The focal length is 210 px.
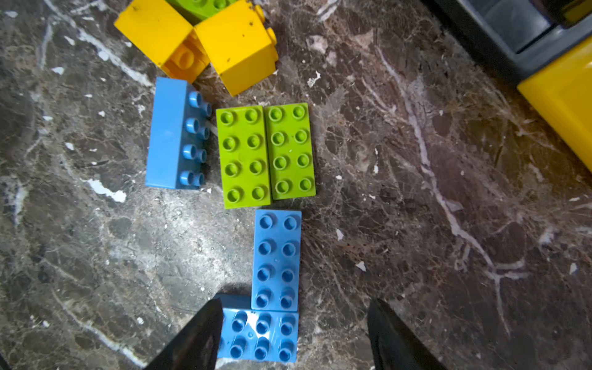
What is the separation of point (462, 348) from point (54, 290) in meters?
0.32

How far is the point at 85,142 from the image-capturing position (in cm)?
15.9

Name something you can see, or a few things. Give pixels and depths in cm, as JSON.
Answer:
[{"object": "blue brick", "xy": [259, 336], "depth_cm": 14.0}]

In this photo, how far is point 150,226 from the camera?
160 millimetres

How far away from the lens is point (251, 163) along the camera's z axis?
5.37 inches

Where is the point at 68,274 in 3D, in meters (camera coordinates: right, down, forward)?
(-0.174, 0.059, 0.159)

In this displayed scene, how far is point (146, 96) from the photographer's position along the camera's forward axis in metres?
0.16

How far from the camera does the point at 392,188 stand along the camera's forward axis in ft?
0.53

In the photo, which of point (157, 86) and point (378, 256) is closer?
point (157, 86)

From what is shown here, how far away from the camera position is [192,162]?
14.4 cm

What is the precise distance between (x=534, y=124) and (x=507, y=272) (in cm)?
10.9

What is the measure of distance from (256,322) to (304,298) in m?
0.04

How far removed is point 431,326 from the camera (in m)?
0.16

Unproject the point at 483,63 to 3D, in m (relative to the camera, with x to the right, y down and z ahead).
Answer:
(0.146, -0.093, 0.160)

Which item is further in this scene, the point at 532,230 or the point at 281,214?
the point at 532,230

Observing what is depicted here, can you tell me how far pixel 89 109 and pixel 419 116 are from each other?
0.833 feet

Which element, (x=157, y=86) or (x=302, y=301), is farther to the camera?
(x=302, y=301)

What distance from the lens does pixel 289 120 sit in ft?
0.49
